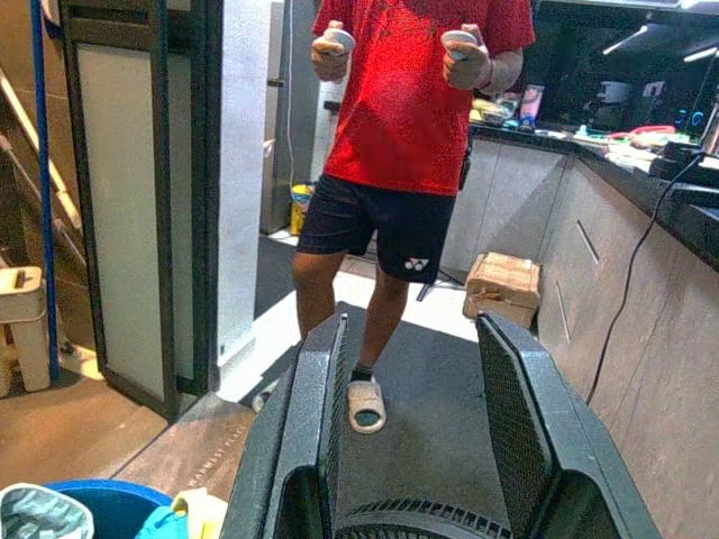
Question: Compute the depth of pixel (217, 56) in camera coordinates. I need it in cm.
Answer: It's roughly 106.1 centimeters from the lens.

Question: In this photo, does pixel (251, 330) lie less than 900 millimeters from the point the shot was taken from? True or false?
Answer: False

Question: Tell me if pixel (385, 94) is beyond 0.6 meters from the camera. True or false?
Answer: True

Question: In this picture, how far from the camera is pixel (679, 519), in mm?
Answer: 581 millimeters or so.

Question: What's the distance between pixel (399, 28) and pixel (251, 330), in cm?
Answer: Somewhere around 104.0 centimeters.

